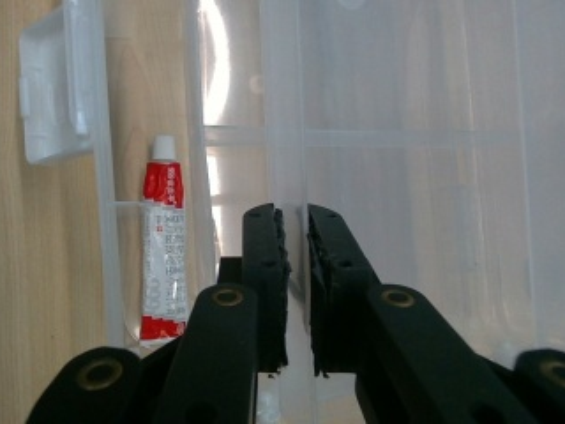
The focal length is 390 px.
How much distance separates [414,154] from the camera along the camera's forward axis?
8.37 inches

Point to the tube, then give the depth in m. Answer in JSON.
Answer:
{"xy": [166, 257], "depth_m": 0.236}

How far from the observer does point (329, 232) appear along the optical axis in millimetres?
93

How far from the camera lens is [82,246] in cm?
23.4

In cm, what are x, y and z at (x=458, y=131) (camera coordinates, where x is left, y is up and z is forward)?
(-10.0, 4.6, 22.6)

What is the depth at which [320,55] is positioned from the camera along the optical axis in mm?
190

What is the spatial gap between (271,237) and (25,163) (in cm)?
20.7

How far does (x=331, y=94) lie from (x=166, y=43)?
144 millimetres

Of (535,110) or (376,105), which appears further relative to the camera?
(535,110)

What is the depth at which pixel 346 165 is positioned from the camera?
193mm

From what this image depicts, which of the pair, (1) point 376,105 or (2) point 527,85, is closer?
(1) point 376,105

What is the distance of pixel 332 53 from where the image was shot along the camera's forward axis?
0.19 meters

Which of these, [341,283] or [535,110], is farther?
[535,110]

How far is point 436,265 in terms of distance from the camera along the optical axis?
22.1cm

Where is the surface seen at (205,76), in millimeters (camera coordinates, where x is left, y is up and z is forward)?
(55, 96, 270)

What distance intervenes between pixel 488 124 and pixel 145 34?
22.9 centimetres

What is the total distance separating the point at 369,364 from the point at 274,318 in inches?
0.80

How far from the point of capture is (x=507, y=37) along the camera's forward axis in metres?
0.24
